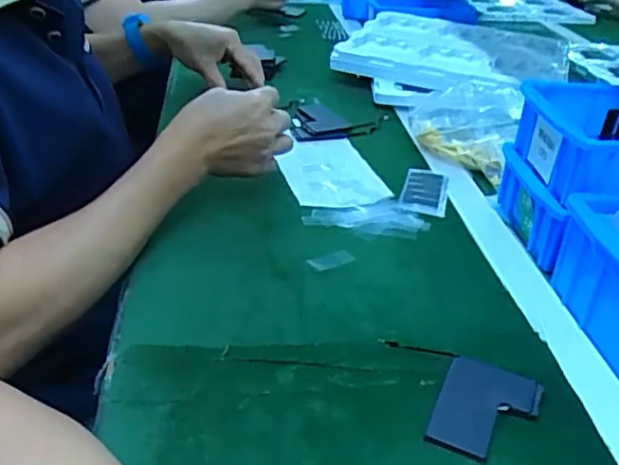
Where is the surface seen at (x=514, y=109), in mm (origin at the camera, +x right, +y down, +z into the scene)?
(219, -131, 662)

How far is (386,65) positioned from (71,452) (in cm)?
73.2

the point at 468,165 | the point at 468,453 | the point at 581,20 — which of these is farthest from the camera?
the point at 581,20

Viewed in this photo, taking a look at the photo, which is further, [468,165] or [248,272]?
[468,165]

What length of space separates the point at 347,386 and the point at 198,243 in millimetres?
184

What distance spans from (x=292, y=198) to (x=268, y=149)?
0.242 feet

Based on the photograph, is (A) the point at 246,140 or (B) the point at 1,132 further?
(A) the point at 246,140

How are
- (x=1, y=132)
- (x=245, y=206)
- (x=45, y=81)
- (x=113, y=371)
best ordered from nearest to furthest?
1. (x=113, y=371)
2. (x=1, y=132)
3. (x=45, y=81)
4. (x=245, y=206)

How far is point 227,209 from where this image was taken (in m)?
0.552

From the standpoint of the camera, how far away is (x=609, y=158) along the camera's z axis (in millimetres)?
468

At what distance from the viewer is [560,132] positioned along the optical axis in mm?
498

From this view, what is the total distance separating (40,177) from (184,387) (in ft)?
0.702

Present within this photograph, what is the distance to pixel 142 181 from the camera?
45.6 cm

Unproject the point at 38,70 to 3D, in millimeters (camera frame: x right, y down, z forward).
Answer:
(-218, -130, 505)

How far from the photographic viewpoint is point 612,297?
41.8 centimetres

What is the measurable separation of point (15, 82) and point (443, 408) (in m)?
0.392

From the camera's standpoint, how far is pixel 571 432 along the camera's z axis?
37.1cm

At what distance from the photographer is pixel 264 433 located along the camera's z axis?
35.9cm

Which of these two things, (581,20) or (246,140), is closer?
(246,140)

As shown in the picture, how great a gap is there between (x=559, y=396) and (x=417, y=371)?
0.300 feet

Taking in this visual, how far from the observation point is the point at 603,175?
1.574 feet

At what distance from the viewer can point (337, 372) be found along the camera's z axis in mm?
402

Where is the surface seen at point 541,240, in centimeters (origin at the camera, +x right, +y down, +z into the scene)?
(19.9, 0.7, 53.0)
